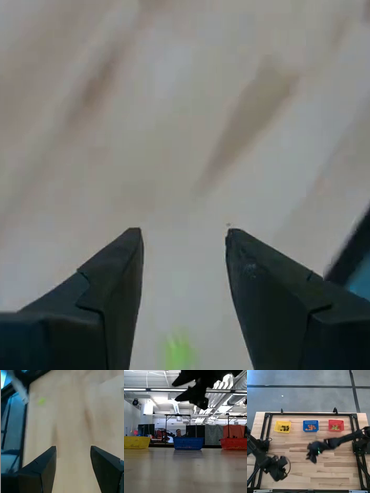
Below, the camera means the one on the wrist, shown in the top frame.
The distance from the camera to the light green trinket @ (177, 351) is 25.2cm.
The vector from pixel (129, 75) to the light green trinket @ (177, 351) has a length of 20.3cm.
From the lens, pixel (66, 28) is about 22.1cm away.
